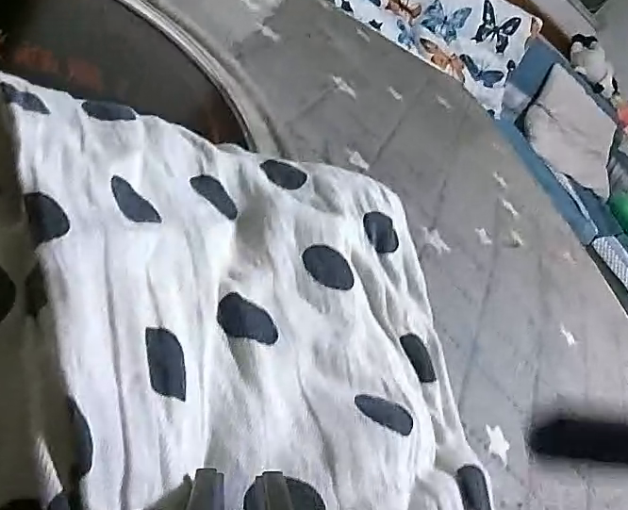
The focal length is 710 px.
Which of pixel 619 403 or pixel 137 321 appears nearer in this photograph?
pixel 137 321

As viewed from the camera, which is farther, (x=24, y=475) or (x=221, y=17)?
(x=221, y=17)

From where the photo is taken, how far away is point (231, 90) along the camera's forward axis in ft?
1.338

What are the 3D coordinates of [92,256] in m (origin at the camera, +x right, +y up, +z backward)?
(-0.056, 0.000, -0.173)

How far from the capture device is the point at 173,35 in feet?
1.350

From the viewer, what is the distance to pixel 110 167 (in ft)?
0.717

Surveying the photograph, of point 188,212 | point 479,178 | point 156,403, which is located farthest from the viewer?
point 479,178

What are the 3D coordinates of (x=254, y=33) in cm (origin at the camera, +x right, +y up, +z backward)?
(-4.1, 16.4, -50.1)

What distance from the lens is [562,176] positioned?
2.872 m

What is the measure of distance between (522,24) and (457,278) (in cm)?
252.3

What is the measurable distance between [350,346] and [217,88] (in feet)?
0.725

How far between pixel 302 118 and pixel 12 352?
1.049 ft

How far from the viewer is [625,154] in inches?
128.09

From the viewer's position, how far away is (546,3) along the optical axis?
3.366m

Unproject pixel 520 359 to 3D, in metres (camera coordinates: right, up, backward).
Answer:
(0.127, -0.062, -0.414)

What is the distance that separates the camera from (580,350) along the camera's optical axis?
508 millimetres

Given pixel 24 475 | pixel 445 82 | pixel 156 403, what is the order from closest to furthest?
pixel 24 475, pixel 156 403, pixel 445 82

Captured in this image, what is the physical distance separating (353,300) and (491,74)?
2.630 meters

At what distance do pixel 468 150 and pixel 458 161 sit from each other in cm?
5.8

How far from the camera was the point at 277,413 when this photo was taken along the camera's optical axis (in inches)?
7.30

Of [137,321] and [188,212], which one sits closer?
[137,321]

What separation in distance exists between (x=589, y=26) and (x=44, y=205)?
3.995 meters

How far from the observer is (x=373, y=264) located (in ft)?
0.914
